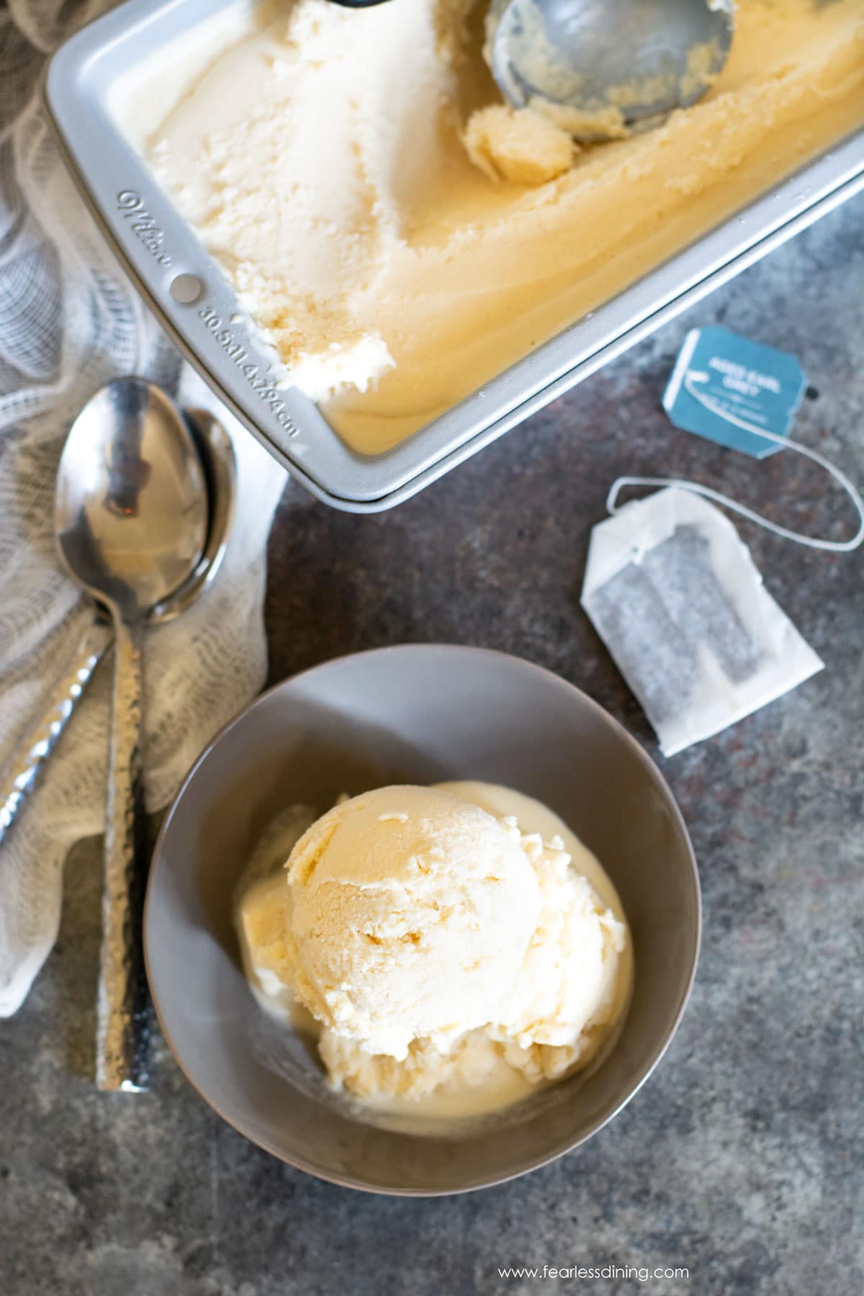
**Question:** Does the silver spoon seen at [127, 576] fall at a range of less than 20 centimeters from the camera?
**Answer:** no

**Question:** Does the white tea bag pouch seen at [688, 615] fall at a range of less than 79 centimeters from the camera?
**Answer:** yes

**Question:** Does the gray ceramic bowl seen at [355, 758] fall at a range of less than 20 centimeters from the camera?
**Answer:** no

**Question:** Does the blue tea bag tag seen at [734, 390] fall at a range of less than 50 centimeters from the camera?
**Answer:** yes

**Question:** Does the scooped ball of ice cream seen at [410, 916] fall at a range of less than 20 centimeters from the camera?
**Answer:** no

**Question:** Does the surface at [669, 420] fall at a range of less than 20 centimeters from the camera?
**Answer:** no

